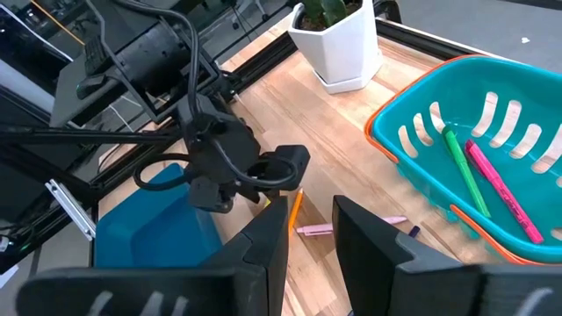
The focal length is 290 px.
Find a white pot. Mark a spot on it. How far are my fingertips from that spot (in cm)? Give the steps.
Where the fingertips would meet: at (313, 206), depth ≈ 10.9 cm
White pot: at (340, 52), depth ≈ 46.0 cm
Ahead = object depth - fingertip depth = 46.0 - 10.9 = 35.1 cm
Right of the fingertips ≈ 7.7 cm
Down from the fingertips ≈ -19.0 cm
Straight-line distance = sqrt(ahead^2 + right^2 + down^2) = sqrt(35.1^2 + 7.7^2 + (-19.0)^2) = 40.6 cm
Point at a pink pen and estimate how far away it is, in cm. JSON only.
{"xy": [477, 157], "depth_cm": 34.8}
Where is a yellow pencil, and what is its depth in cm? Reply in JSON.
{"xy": [299, 197], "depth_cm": 43.8}
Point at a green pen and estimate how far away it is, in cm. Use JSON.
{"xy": [453, 146], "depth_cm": 36.8}
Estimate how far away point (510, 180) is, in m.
0.328
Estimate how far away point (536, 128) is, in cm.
31.5
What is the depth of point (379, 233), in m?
0.074
